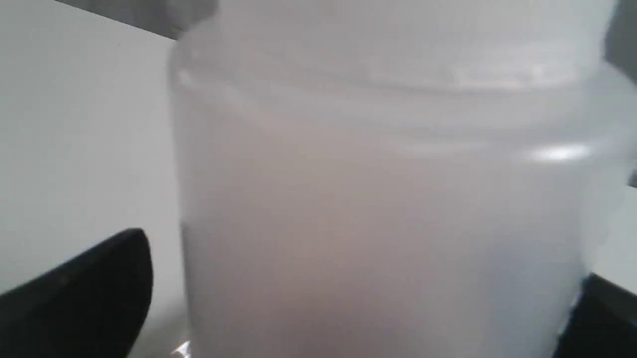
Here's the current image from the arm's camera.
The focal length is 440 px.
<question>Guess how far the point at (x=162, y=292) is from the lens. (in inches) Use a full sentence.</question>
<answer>Seen from the camera, the point at (x=162, y=292) lies at a depth of 8.1in.</answer>
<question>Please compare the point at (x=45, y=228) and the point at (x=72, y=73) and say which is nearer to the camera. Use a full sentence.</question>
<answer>From the camera's viewpoint, the closer of the point at (x=45, y=228) and the point at (x=72, y=73) is the point at (x=45, y=228).</answer>
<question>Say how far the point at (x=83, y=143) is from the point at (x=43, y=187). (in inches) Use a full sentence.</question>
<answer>The distance separating the point at (x=83, y=143) and the point at (x=43, y=187) is roughly 2.2in.</answer>
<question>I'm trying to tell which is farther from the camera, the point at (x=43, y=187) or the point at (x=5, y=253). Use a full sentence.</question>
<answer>Checking the point at (x=43, y=187) against the point at (x=5, y=253), the farther from the camera turns out to be the point at (x=43, y=187).</answer>
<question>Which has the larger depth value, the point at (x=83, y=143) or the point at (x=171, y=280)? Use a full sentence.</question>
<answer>Comparing the point at (x=83, y=143) with the point at (x=171, y=280), the object at greater depth is the point at (x=83, y=143).</answer>
